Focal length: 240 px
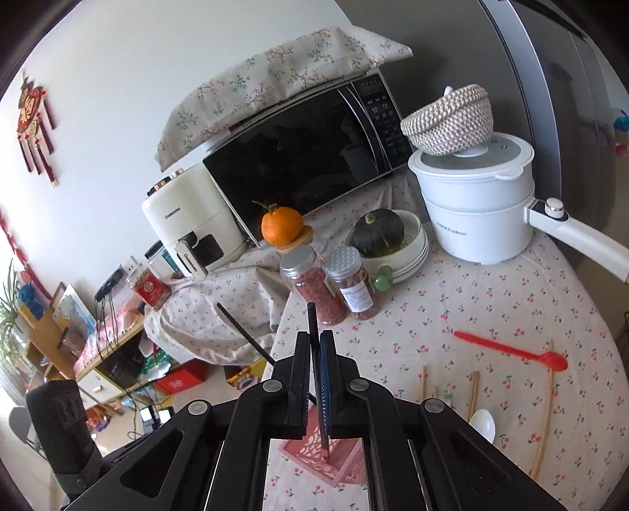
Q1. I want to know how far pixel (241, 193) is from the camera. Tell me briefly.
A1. 493 millimetres or so.

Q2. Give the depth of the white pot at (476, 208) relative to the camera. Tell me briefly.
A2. About 286 millimetres from the camera.

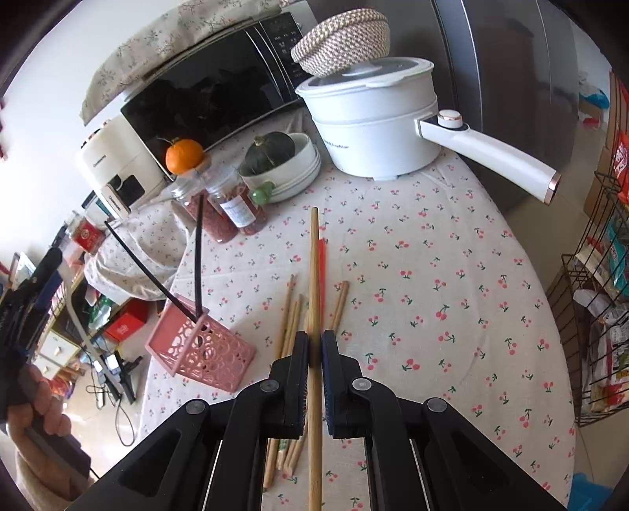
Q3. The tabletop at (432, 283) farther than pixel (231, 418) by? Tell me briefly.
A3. Around 192 millimetres, I think.

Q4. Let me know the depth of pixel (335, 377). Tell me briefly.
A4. Looks like 83 millimetres.

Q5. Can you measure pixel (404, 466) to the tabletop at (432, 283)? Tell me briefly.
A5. Approximately 240 millimetres.

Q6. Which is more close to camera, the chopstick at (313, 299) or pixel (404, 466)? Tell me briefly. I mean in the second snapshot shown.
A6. The nearer one is pixel (404, 466).

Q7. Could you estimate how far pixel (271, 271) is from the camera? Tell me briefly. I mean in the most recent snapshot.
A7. Around 352 millimetres.

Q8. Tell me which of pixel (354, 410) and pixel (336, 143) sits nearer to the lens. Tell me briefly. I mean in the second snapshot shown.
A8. It's pixel (354, 410).

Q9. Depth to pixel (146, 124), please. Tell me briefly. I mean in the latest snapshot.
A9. I'd say 366 millimetres.

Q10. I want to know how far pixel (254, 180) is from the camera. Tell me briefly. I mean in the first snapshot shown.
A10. It's 485 millimetres away.

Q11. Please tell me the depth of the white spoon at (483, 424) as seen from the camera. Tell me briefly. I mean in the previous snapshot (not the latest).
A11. Maybe 188 millimetres.

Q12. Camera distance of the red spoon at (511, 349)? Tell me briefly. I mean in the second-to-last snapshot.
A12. I'd say 235 millimetres.

